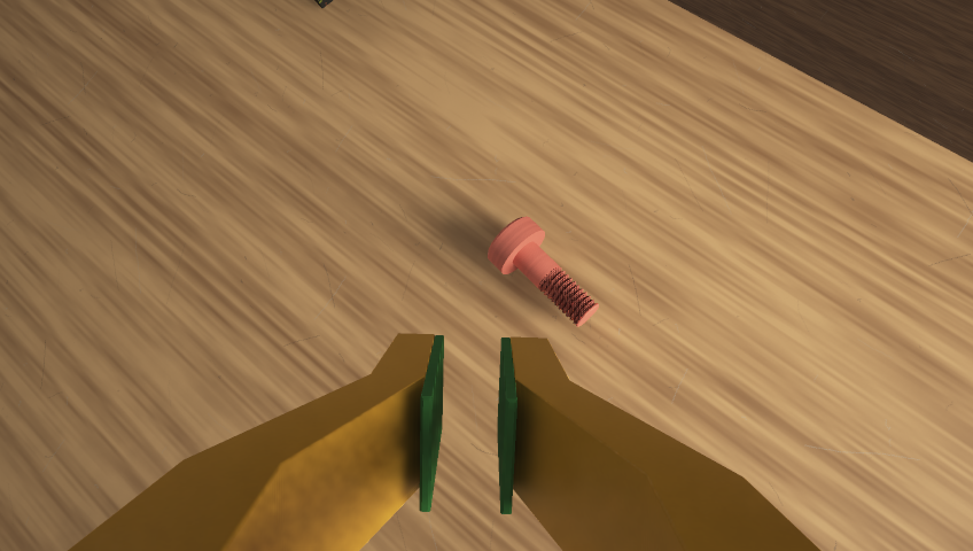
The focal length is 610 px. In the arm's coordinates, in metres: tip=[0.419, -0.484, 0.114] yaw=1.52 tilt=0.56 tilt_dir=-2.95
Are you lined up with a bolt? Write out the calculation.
Bolt: at (539, 268)
Going straight down, the gripper lands at: (522, 427)
Gap right in the picture ≈ 0.009 m
Gap up in the picture ≈ 0.075 m
Picture right, in the arm's axes = (cos(yaw), sin(yaw)) = (cos(1.52), sin(1.52)) = (0.051, 0.999)
Picture up, in the arm's axes = (-sin(yaw), cos(yaw)) = (-0.999, 0.051)
Move = gap right · picture right + gap up · picture up = 0.009 · (0.051, 0.999) + 0.075 · (-0.999, 0.051) = (-0.074, 0.013) m
Goal = tip + move = (0.419, -0.484) + (-0.074, 0.013) = (0.345, -0.471) m
Distance to move = √((-0.074)² + 0.013²) = 0.075 m
Lined up (within 0.02 m)? 0.075 ≥ 0.02, so no
